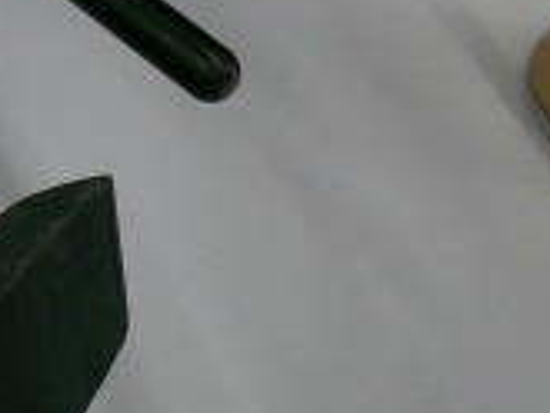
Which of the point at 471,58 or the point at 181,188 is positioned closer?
the point at 181,188

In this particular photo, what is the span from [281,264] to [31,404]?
169mm

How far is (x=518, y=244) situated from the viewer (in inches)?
10.49

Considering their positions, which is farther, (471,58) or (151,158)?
(471,58)

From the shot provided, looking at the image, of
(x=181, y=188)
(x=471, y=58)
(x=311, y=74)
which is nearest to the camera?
(x=181, y=188)

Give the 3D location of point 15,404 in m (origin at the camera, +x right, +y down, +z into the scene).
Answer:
(-0.025, 0.019, 0.075)

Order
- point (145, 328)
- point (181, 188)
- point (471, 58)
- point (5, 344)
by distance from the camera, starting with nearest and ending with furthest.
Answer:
point (5, 344), point (145, 328), point (181, 188), point (471, 58)

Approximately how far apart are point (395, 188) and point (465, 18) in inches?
3.86

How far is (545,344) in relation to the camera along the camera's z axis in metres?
0.25

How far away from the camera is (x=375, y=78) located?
0.939 feet

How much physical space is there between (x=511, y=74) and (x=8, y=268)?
26.9 cm

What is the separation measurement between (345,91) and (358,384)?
0.368 ft

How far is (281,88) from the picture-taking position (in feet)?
0.90

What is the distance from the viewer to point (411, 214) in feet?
0.86

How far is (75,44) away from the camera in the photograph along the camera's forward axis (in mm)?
264

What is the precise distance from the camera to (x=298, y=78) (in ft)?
0.91

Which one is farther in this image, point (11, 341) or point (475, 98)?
point (475, 98)

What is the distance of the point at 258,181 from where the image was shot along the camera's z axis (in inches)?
10.07

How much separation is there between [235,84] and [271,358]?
0.11 m

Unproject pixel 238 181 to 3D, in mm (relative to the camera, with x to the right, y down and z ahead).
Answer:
(-12, -9, 254)

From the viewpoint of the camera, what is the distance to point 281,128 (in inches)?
10.52

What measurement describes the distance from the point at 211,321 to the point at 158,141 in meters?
0.07

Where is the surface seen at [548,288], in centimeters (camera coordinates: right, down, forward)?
(10.2, 3.1, 26.1)
